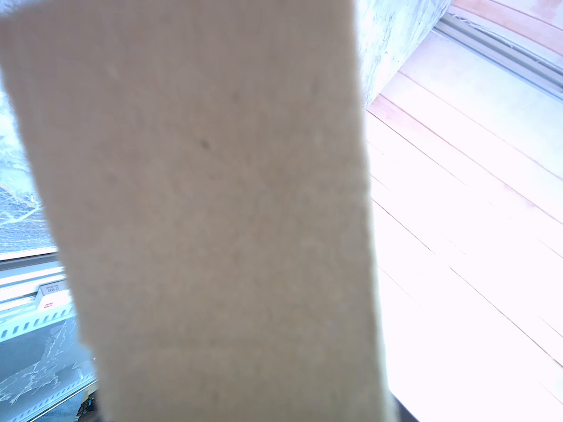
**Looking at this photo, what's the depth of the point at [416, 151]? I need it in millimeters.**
The depth is 784mm.

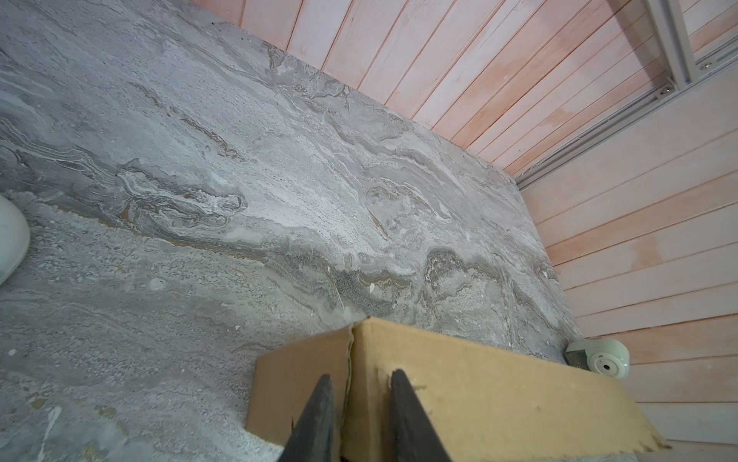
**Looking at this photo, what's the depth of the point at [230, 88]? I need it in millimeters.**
The depth is 333mm.

